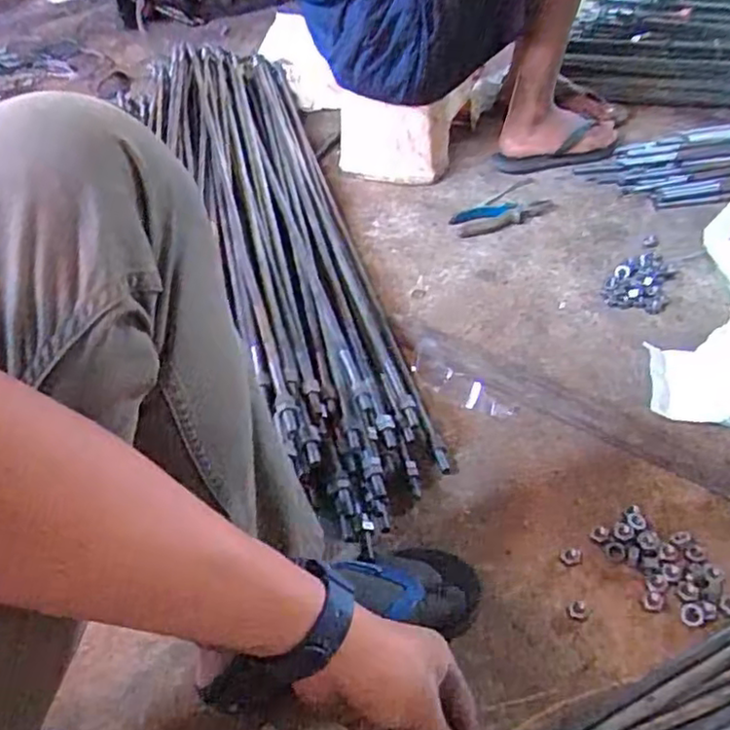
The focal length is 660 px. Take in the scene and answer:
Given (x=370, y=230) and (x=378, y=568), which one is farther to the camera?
(x=370, y=230)

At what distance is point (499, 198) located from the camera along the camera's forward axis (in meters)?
1.13

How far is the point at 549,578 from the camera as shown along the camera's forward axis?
64.9 centimetres

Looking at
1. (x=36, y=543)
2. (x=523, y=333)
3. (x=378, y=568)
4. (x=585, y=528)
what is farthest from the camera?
(x=523, y=333)

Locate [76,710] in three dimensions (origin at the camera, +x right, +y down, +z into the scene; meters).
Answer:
(-0.254, 0.304, 0.582)

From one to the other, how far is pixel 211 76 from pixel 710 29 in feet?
3.91

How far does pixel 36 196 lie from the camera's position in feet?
1.01

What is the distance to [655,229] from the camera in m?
1.07

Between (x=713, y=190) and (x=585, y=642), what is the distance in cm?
83.0

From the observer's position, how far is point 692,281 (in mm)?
959

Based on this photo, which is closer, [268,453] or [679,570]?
[268,453]

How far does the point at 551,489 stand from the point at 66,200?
578 mm

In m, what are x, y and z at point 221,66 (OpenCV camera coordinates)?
(-0.319, -0.662, 1.466)

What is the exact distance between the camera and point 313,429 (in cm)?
67.4

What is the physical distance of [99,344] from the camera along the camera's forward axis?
0.31m

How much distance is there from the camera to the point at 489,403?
0.81 metres

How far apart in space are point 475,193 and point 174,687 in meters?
0.90

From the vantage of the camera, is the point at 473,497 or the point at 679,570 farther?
the point at 473,497

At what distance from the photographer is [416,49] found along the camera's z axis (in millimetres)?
995

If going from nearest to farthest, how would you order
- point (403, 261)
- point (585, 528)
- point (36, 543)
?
1. point (36, 543)
2. point (585, 528)
3. point (403, 261)

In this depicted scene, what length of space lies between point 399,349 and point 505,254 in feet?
0.87

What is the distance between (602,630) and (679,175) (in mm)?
841

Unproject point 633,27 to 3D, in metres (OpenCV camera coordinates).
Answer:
(0.645, -0.811, 1.588)
